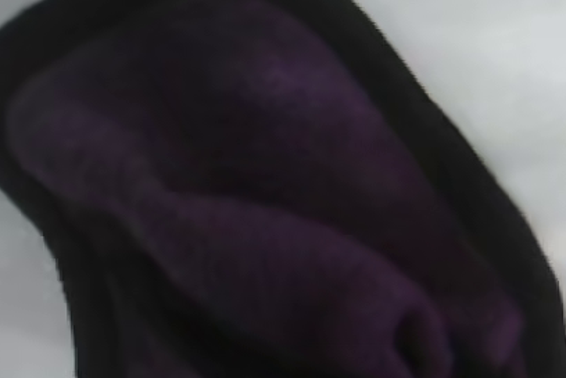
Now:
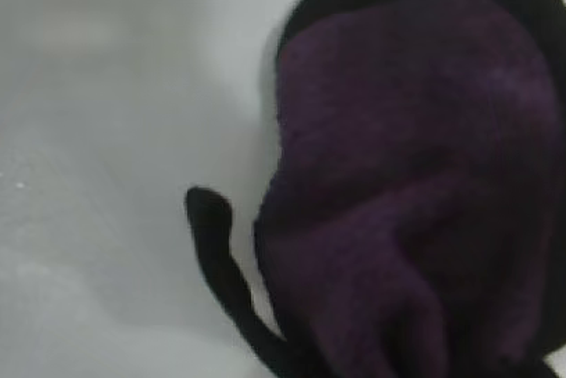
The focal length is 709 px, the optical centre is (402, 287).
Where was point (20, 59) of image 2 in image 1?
out of view
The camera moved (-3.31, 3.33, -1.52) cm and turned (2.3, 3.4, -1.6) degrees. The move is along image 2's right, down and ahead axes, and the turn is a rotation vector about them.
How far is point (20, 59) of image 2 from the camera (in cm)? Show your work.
In image 1: out of view, so can't triangulate
Depth by eye ~ 17.6 cm
